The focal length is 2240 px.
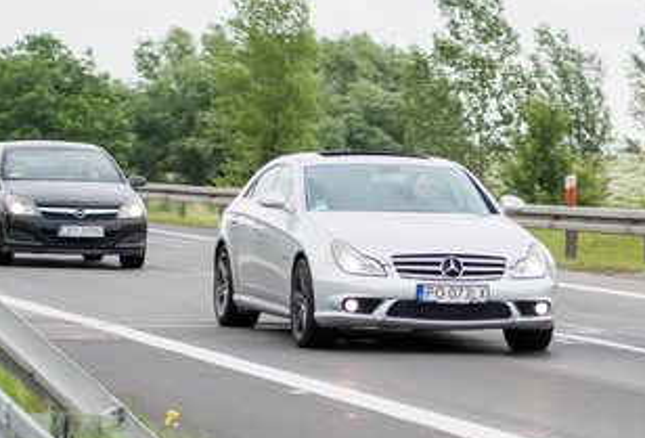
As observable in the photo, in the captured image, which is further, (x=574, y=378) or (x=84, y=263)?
(x=84, y=263)

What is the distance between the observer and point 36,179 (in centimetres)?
2874

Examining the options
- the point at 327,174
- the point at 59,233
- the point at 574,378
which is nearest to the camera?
the point at 574,378

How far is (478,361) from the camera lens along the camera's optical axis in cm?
1571

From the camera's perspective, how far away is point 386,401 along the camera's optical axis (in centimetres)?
1284

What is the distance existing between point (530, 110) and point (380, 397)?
6592 centimetres

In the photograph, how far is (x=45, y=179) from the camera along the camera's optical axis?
2878 cm

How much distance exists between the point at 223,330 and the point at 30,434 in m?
9.78

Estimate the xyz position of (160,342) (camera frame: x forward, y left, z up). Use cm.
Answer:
(1675, 120, -92)

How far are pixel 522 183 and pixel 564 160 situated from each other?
5.38 ft

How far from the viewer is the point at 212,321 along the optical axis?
755 inches

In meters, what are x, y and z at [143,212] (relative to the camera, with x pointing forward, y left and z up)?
(27.94, 2.21, 0.08)

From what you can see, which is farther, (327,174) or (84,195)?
(84,195)

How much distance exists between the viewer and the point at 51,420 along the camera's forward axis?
8.82 metres

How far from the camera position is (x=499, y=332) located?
18.6 m

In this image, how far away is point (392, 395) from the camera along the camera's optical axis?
13.2 metres

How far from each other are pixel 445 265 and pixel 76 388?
24.8 feet

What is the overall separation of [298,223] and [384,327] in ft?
4.36

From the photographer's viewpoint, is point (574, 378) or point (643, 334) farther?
point (643, 334)

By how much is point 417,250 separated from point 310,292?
841 millimetres

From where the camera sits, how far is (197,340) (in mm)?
17000

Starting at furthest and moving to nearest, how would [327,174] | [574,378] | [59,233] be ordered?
[59,233]
[327,174]
[574,378]

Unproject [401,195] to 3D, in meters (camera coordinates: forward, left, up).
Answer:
(17.64, -0.62, 0.18)
